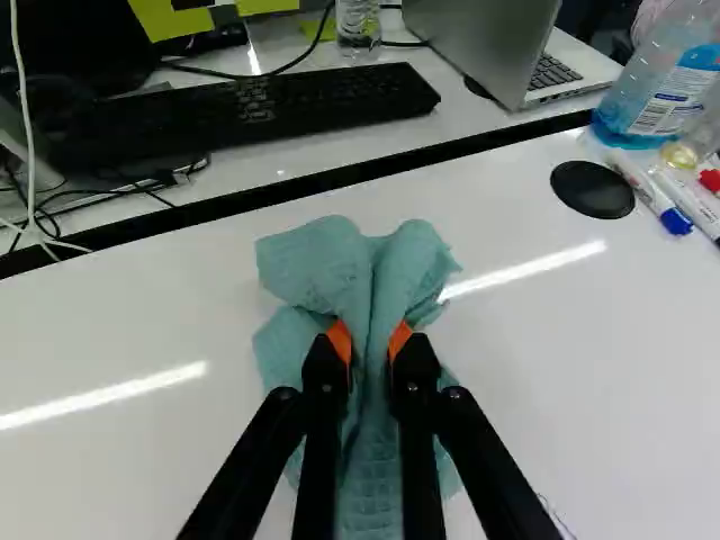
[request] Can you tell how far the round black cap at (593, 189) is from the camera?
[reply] roughly 0.296m
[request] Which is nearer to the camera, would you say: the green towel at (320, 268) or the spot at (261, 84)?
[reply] the green towel at (320, 268)
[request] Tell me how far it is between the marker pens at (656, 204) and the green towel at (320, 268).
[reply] roughly 0.357m
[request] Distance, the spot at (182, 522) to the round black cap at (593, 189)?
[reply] roughly 0.464m
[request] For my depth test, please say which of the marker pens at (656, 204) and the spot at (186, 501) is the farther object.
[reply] the marker pens at (656, 204)
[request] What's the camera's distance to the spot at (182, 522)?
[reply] roughly 0.163m
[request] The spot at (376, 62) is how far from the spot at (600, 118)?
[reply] roughly 0.322m
